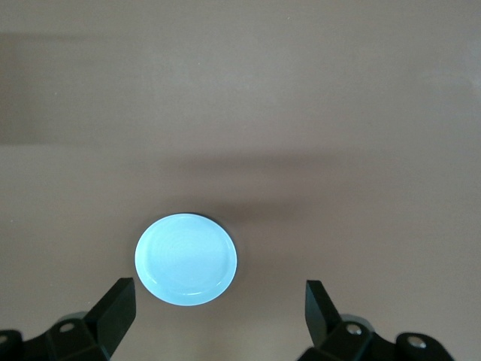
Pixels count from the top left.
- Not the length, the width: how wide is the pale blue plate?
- About 0.186 m.
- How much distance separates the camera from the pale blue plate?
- About 0.546 m.
